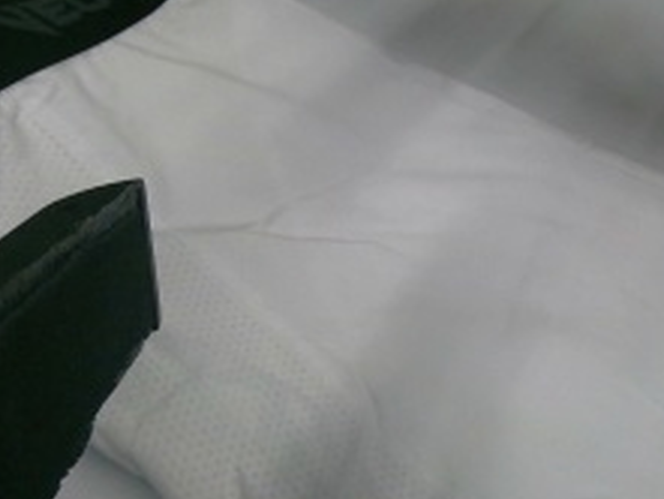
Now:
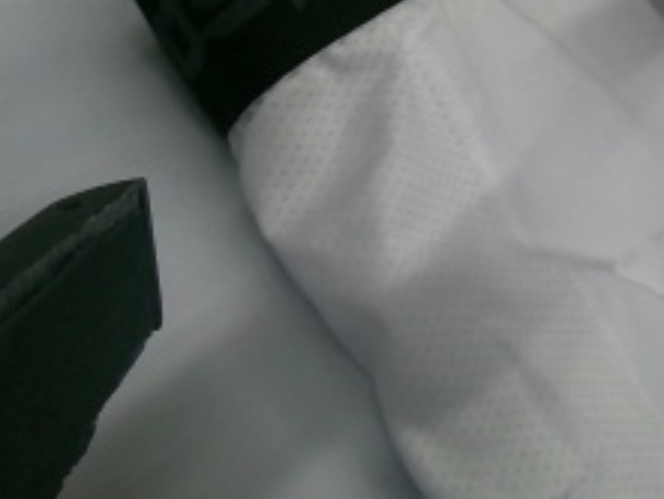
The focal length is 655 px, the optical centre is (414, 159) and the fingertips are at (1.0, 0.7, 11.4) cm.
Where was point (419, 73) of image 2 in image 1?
[36, 129]
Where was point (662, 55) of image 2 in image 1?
[340, 53]
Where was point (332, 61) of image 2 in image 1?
out of view
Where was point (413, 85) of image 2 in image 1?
[30, 138]
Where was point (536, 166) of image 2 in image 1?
[179, 168]
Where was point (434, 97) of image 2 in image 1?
[53, 142]
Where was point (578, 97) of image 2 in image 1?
[238, 107]
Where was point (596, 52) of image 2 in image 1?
[266, 69]
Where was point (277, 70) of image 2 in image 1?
out of view
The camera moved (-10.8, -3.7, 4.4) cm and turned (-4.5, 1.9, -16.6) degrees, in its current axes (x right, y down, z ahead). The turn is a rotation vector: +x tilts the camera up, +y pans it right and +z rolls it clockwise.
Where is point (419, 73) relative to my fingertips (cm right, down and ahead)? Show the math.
In image 1: (36, 129)
Lens distortion: small
Without the rotation = (36, 129) rotated by (4.5, -1.9, 16.6) degrees = (34, -37)
Disparity in x = 34 - 419 = -385 px
Pixels from centre = 34 - 414 = -380 px
Depth = (focal length * move right - pixels from centre * move ahead) / disparity = (655 * (-10.8) - (-380) * 4.4) / (-385) = (-7074 - (-1672)) / (-385) = -5402 / (-385) = 14.0 cm
Right of the camera = (x - centre x) * depth / focal length = (419 - 414) * 14.0 / 655 = 0.1 cm
Down from the camera = (y - centre y) * depth / focal length = (73 - 159) * 14.0 / 655 = -1.8 cm
Offset = (right, down, depth) - fingertips = (0.1, -1.8, 14.0) - (1.0, 0.7, 11.4) = (-0.9, -2.5, 2.6) cm
Is that point where the fingertips would close? no
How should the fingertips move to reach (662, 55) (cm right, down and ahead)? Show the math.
In image 1: (340, 53)
Lens distortion: small
Without the rotation = (340, 53) rotated by (4.5, -1.9, 16.6) degrees = (358, -21)
Disparity in x = 358 - 662 = -304 px
Pixels from centre = 358 - 414 = -56 px
Depth = (focal length * move right - pixels from centre * move ahead) / disparity = (655 * (-10.8) - (-56) * 4.4) / (-304) = (-7074 - (-246.4)) / (-304) = -6827.6 / (-304) = 22.5 cm
Right of the camera = (x - centre x) * depth / focal length = (662 - 414) * 22.5 / 655 = 8.5 cm
Down from the camera = (y - centre y) * depth / focal length = (55 - 159) * 22.5 / 655 = -3.6 cm
Offset = (right, down, depth) - fingertips = (8.5, -3.6, 22.5) - (1.0, 0.7, 11.4) = (7.5, -4.3, 11.1) cm
Is that point where the fingertips would close? no
